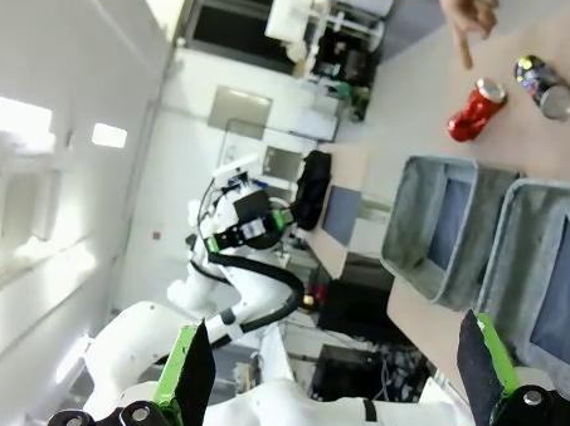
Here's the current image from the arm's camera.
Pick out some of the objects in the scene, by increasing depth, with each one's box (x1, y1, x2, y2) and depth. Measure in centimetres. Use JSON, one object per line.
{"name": "red crushed soda can", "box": [447, 78, 507, 142], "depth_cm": 70.7}
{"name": "gray fabric bin", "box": [381, 156, 518, 310], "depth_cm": 84.3}
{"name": "black backpack", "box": [291, 151, 332, 230], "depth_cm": 247.9}

